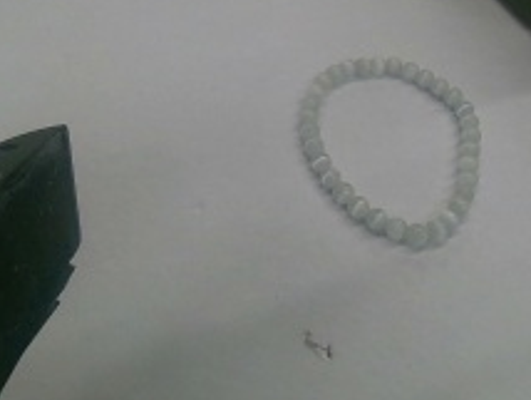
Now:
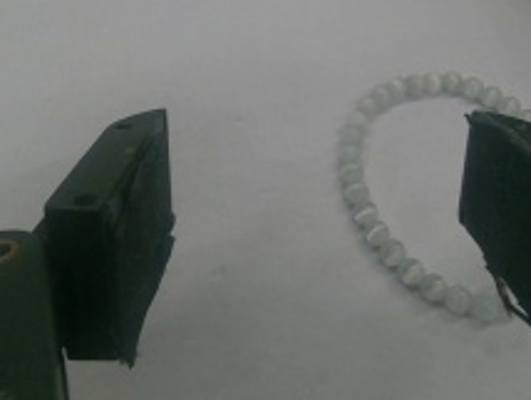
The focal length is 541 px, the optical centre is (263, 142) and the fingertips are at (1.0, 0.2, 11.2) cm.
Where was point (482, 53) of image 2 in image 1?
[418, 47]
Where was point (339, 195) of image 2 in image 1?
[298, 150]
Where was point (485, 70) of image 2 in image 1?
[420, 58]
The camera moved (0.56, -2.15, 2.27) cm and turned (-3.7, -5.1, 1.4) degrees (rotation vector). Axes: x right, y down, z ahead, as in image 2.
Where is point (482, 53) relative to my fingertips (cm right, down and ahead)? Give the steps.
In image 1: (418, 47)
Lens distortion: small
Without the rotation = (418, 47) rotated by (3.7, 5.1, -1.4) degrees = (471, 2)
Parallax in y = 2 − 53 = -51 px
Pixels from centre = 2 − 142 = -140 px
Depth = (focal length × move down − pixels from centre × move ahead) ÷ parallax = (541 × (-2.15) − (-140) × 2.27) ÷ (-51) = (-1163.15 − (-317.8)) ÷ (-51) = -845.35 ÷ (-51) = 16.6 cm
Right of the camera = (x − centre x) × depth ÷ focal length = (482 − 263) × 16.6 ÷ 541 = 6.7 cm
Down from the camera = (y − centre y) × depth ÷ focal length = (53 − 142) × 16.6 ÷ 541 = -2.7 cm
From the fingertips = (right, down, depth) − fingertips = (6.7, -2.7, 16.6) − (1.0, 0.2, 11.2) = (5.7, -2.9, 5.4) cm
Is that point where the fingertips would close? no
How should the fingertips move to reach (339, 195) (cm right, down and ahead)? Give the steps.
In image 1: (298, 150)
Lens distortion: small
Without the rotation = (298, 150) rotated by (3.7, 5.1, -1.4) degrees = (347, 113)
Parallax in y = 113 − 195 = -82 px
Pixels from centre = 113 − 142 = -29 px
Depth = (focal length × move down − pixels from centre × move ahead) ÷ parallax = (541 × (-2.15) − (-29) × 2.27) ÷ (-82) = (-1163.15 − (-65.83)) ÷ (-82) = -1097.32 ÷ (-82) = 13.4 cm
Right of the camera = (x − centre x) × depth ÷ focal length = (339 − 263) × 13.4 ÷ 541 = 1.9 cm
Down from the camera = (y − centre y) × depth ÷ focal length = (195 − 142) × 13.4 ÷ 541 = 1.3 cm
From the fingertips = (right, down, depth) − fingertips = (1.9, 1.3, 13.4) − (1.0, 0.2, 11.2) = (0.9, 1.1, 2.2) cm
Is that point where the fingertips would close? no
